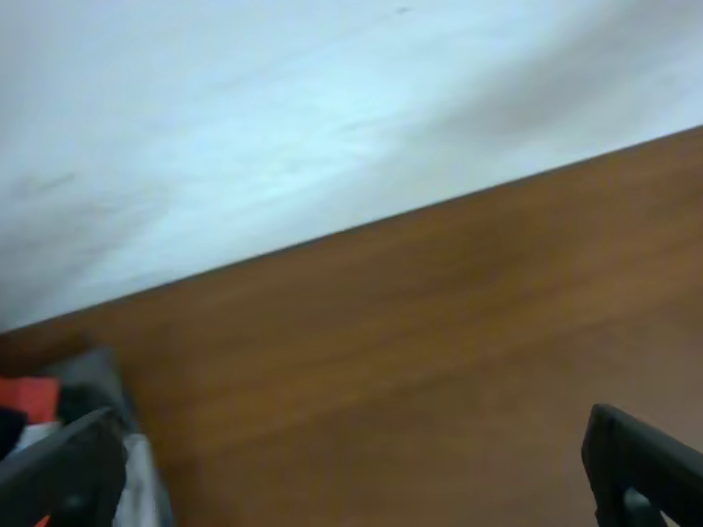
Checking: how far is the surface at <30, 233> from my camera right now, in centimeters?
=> 31.3cm.
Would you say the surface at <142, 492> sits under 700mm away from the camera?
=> Yes.
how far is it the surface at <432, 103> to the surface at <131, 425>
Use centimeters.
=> 31.5cm.
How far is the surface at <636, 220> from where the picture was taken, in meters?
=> 0.437m.
